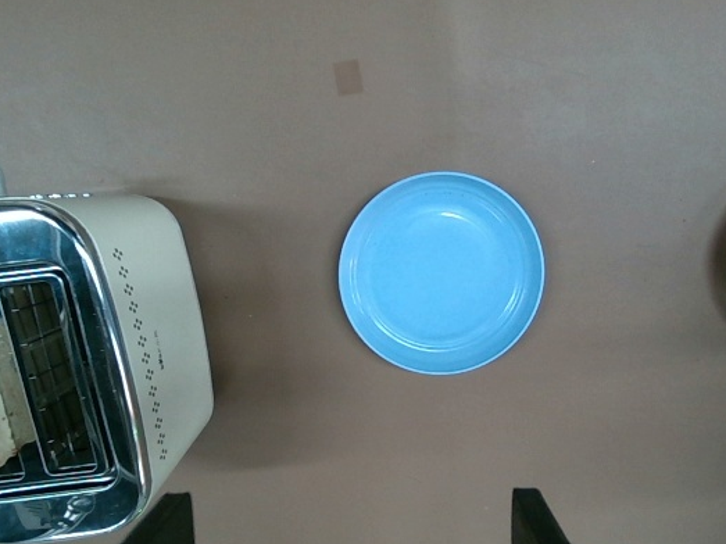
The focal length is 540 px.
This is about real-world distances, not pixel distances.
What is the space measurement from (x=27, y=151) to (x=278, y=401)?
342mm

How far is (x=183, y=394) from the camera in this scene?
46.7cm

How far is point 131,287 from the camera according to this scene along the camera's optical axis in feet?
1.324

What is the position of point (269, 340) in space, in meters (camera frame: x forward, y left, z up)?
(0.555, 0.095, -0.071)

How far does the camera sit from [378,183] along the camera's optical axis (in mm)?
527

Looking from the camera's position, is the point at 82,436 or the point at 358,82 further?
the point at 358,82

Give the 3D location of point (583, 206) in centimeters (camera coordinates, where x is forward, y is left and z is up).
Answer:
(52.4, -21.9, 6.5)

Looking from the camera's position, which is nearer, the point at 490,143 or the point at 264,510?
the point at 490,143

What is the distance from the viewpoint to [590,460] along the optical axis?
0.567m

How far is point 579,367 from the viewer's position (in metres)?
0.550

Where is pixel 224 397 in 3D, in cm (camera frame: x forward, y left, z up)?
(56.6, 14.5, -13.2)

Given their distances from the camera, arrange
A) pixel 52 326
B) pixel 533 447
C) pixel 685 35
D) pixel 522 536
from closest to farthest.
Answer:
1. pixel 522 536
2. pixel 52 326
3. pixel 685 35
4. pixel 533 447

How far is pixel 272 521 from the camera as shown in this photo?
0.588 meters

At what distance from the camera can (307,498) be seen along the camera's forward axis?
0.583 metres

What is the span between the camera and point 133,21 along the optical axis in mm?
510

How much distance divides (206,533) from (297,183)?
1.309 ft

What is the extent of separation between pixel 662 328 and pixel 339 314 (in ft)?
1.105

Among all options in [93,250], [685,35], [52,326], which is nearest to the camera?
[93,250]

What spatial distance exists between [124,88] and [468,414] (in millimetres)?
467

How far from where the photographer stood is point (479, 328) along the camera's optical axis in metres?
0.538

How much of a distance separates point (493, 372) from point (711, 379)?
0.236 m

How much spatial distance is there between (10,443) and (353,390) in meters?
0.298

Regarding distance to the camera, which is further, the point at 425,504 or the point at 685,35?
the point at 425,504
